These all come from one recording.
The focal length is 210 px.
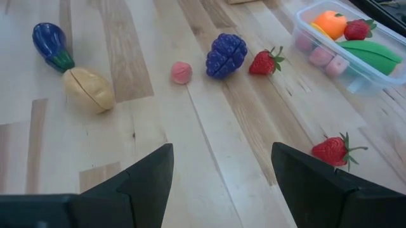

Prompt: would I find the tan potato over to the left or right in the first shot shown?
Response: left

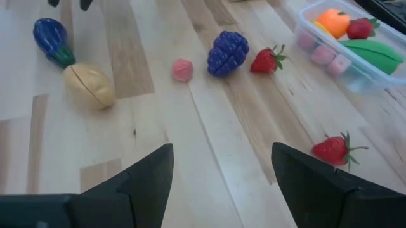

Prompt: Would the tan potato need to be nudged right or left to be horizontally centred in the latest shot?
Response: right

